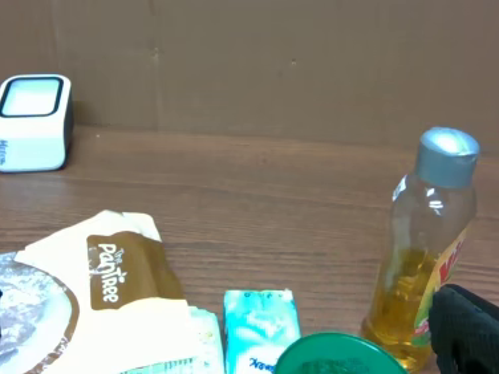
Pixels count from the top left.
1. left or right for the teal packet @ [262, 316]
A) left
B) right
B)
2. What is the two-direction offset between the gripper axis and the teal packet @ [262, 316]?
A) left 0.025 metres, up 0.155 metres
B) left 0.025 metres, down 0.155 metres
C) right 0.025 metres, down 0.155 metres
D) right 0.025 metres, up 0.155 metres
C)
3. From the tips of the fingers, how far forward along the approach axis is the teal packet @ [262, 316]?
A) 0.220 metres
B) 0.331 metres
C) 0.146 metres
C)
